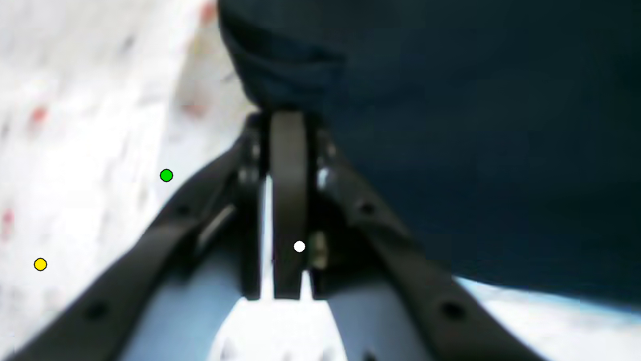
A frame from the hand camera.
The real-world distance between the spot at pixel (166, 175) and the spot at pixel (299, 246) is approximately 13.8 centimetres.
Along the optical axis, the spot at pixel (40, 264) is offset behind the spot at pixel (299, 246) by 10.1 centimetres.
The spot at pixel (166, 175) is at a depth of 21.6 centimetres.
